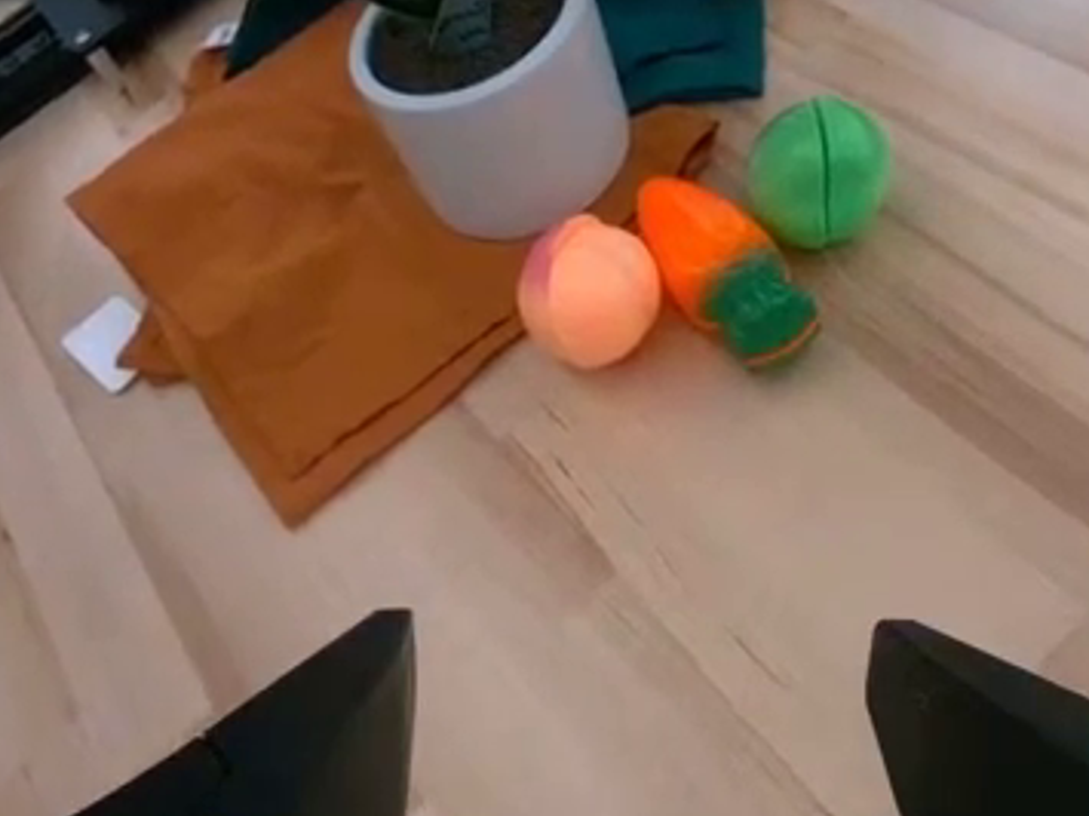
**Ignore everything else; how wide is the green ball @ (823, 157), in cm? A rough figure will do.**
5 cm

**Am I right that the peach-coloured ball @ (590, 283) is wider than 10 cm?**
no

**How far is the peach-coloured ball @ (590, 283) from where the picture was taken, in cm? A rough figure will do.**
34 cm

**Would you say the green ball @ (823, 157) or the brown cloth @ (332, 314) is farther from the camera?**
the brown cloth

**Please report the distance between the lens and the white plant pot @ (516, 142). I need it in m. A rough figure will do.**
0.37 m

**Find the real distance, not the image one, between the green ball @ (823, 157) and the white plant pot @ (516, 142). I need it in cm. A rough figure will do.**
11 cm

